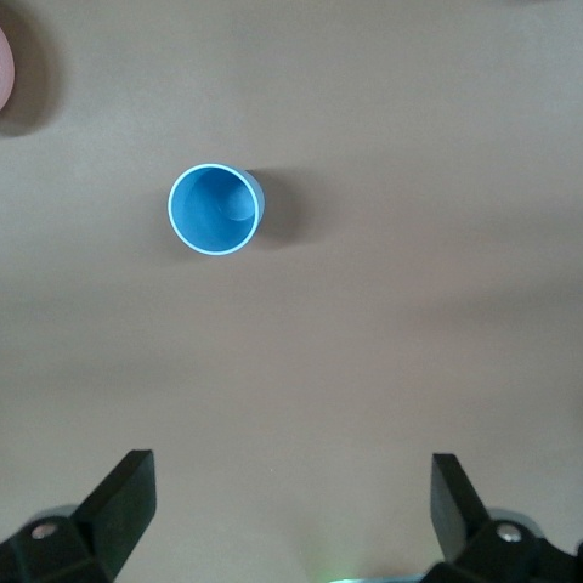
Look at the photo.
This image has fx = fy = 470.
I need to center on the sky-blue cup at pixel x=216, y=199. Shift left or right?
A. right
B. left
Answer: B
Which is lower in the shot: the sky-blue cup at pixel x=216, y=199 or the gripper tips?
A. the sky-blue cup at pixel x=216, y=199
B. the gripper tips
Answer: B
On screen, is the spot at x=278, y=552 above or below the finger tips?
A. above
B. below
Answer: B
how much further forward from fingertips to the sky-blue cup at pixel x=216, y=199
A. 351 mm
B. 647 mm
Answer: A
